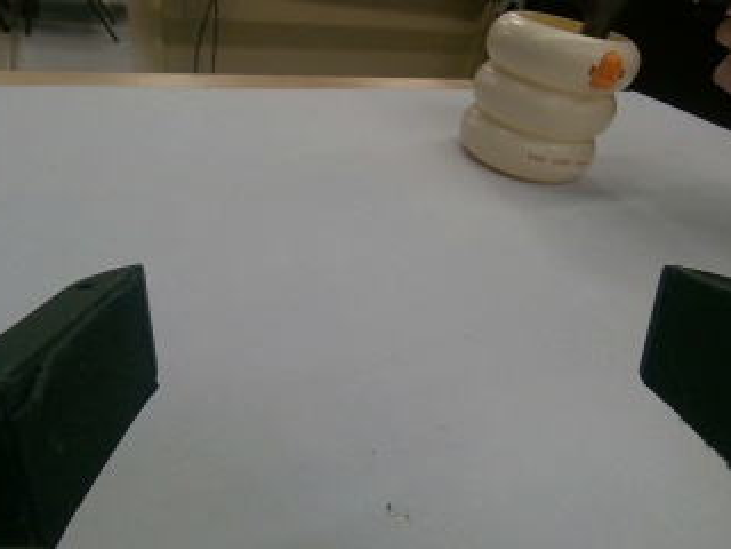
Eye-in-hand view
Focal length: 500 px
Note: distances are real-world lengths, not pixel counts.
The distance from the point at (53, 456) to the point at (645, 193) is 436 mm.
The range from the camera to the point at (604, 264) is 294 mm.
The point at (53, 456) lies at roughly 61 mm from the camera.
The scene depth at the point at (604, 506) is 164 mm.
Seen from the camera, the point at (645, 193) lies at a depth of 399 mm.
